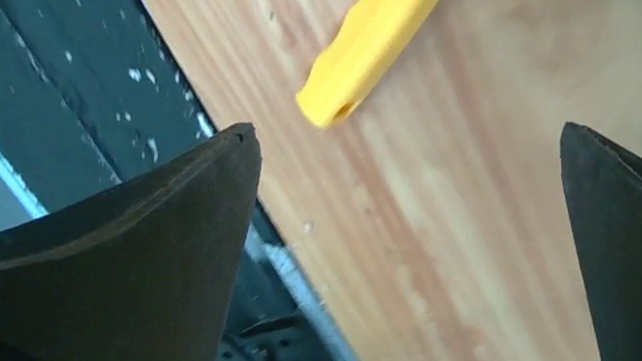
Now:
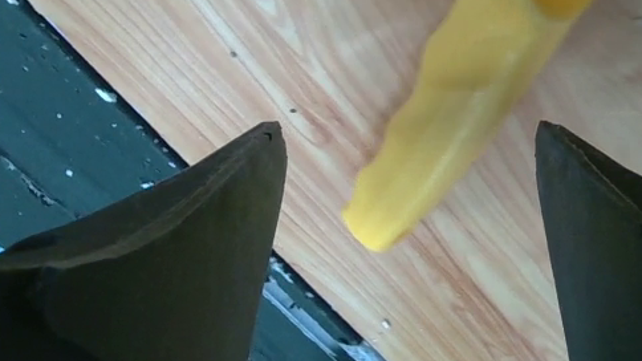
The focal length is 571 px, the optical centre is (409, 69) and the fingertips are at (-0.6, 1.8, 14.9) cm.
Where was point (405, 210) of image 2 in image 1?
[349, 82]
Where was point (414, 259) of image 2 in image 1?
[341, 159]
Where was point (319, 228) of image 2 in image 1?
[269, 125]
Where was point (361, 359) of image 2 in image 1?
[280, 264]
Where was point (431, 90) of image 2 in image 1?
out of view
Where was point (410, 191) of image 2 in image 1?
[354, 66]
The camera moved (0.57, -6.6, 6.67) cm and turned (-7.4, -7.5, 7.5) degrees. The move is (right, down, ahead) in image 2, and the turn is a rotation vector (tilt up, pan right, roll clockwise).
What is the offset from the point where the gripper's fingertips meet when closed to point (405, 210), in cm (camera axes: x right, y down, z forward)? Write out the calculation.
Match in image 1: (349, 82)
Lens distortion: small
Without the rotation = (349, 82) rotated by (7.4, 7.5, -7.5) degrees = (421, 11)
Shift in y = 11 - 210 = -199 px
Pixels from centre = 11 - 69 = -58 px
Depth = (focal length * move down - pixels from centre * move ahead) / shift = (571 * (-6.6) - (-58) * 6.67) / (-199) = (-3768.6 - (-386.86)) / (-199) = -3381.74 / (-199) = 17.0 cm
Right of the camera = (x - centre x) * depth / focal length = (405 - 409) * 17.0 / 571 = -0.1 cm
Down from the camera = (y - centre y) * depth / focal length = (210 - 69) * 17.0 / 571 = 4.2 cm
Offset = (right, down, depth) - fingertips = (-0.1, 4.2, 17.0) - (-0.6, 1.8, 14.9) = (0.5, 2.4, 2.1) cm
If I closed now, would that point be between the fingertips? no
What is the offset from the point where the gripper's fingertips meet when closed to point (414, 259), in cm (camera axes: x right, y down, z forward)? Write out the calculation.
Match in image 1: (341, 159)
Lens distortion: small
Without the rotation = (341, 159) rotated by (7.4, 7.5, -7.5) degrees = (424, 87)
Shift in y = 87 - 259 = -172 px
Pixels from centre = 87 - 69 = 18 px
Depth = (focal length * move down - pixels from centre * move ahead) / shift = (571 * (-6.6) - 18 * 6.67) / (-172) = (-3768.6 - 120.06) / (-172) = -3888.66 / (-172) = 22.6 cm
Right of the camera = (x - centre x) * depth / focal length = (414 - 409) * 22.6 / 571 = 0.2 cm
Down from the camera = (y - centre y) * depth / focal length = (259 - 69) * 22.6 / 571 = 7.5 cm
Offset = (right, down, depth) - fingertips = (0.2, 7.5, 22.6) - (-0.6, 1.8, 14.9) = (0.8, 5.7, 7.7) cm
If I closed now, would that point be between the fingertips? no
